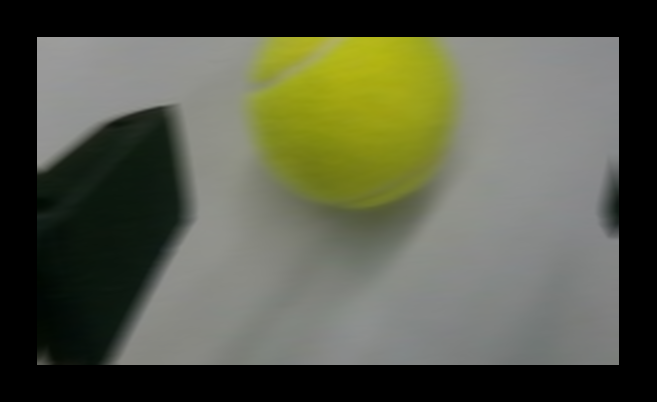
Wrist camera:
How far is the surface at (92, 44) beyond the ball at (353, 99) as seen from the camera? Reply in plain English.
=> The front-to-back separation from the ball at (353, 99) back to the surface at (92, 44) is 7.6 centimetres.
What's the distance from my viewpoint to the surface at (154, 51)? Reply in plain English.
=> The surface at (154, 51) sits 20.2 centimetres from the camera.
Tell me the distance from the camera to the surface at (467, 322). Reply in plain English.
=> The distance between the camera and the surface at (467, 322) comes out to 16.8 centimetres.
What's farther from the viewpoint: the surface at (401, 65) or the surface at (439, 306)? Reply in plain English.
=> Of the surface at (401, 65) and the surface at (439, 306), the more remote from the camera is the surface at (439, 306).
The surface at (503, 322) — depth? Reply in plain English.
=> The surface at (503, 322) has a depth from the camera of 16.8 centimetres.
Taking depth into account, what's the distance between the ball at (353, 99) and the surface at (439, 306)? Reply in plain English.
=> The estimated distance from the surface at (439, 306) to the ball at (353, 99) is 8.2 centimetres.
